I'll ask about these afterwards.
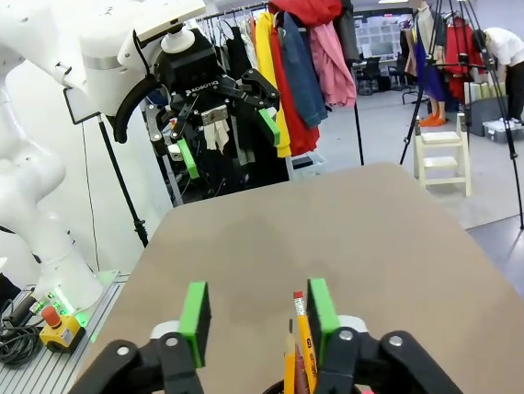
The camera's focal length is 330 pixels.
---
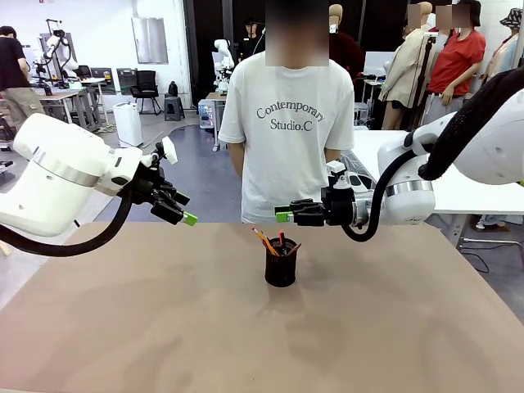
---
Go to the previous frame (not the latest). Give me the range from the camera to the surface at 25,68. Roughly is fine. approximately 127 centimeters
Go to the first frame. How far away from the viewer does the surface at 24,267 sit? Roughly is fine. approximately 161 centimeters
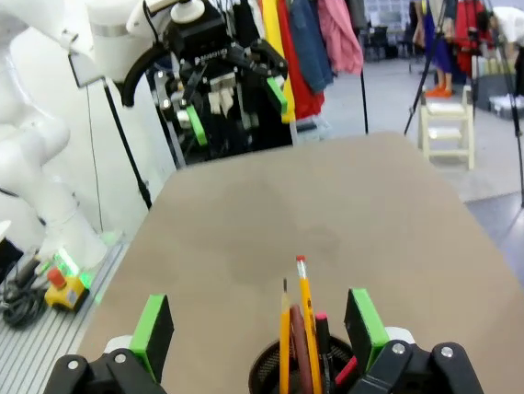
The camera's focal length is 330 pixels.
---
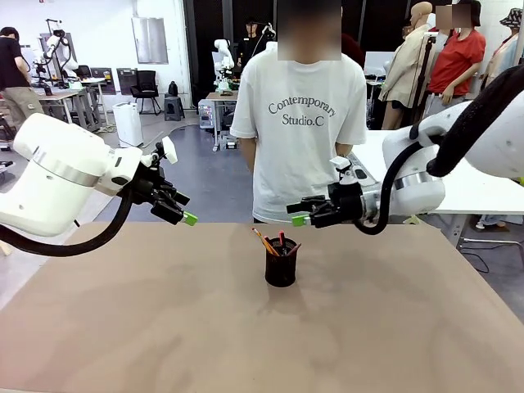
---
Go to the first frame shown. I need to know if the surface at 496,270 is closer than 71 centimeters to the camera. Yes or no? yes
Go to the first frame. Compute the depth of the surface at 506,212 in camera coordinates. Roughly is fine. approximately 198 centimeters
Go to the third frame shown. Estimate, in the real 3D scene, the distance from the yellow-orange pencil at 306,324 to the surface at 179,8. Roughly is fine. approximately 34 centimeters
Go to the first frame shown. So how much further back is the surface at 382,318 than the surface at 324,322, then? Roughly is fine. approximately 26 centimeters
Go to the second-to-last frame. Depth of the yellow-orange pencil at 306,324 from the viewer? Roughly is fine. approximately 25 centimeters
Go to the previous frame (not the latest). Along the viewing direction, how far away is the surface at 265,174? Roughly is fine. approximately 73 centimeters
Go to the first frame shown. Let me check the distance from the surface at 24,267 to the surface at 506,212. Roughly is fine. approximately 324 centimeters
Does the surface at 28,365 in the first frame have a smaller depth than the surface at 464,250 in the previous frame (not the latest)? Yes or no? no
